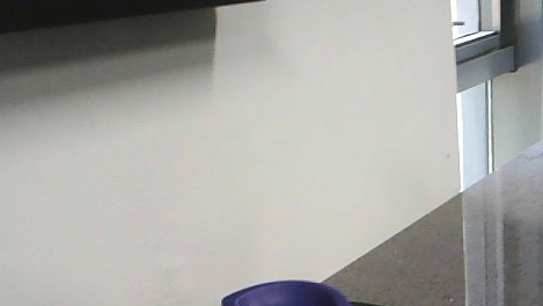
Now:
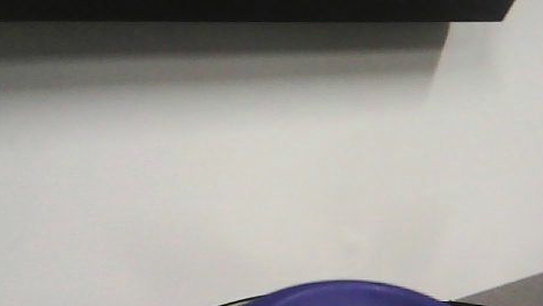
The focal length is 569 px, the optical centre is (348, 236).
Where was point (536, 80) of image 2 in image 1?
[325, 56]
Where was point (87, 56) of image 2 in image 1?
out of view
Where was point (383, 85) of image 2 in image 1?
[157, 89]
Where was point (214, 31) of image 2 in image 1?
out of view
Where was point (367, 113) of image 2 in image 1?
[146, 123]
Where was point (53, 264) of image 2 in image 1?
out of view
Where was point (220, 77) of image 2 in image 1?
out of view
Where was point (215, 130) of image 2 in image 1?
out of view
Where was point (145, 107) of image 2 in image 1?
out of view
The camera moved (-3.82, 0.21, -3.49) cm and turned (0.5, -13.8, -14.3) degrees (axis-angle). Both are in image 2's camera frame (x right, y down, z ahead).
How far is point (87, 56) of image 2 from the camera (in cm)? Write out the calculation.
Same point in image 1: out of view, so can't triangulate
Depth ~ 37.3 cm
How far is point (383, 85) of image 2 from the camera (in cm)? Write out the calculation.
Same point in image 1: (157, 89)
Lens distortion: small
With the camera's turn undone = (157, 89) rotated by (-0.5, 13.8, 14.3) degrees = (339, 76)
Disparity in x = 339 - 383 = -44 px
Pixels from centre = 339 - 348 = -9 px
Depth = (focal length * move right - pixels from centre * move ahead) / disparity = (569 * (-3.82) - (-9) * (-3.49)) / (-44) = (-2173.58 - 31.41) / (-44) = -2204.99 / (-44) = 50.1 cm
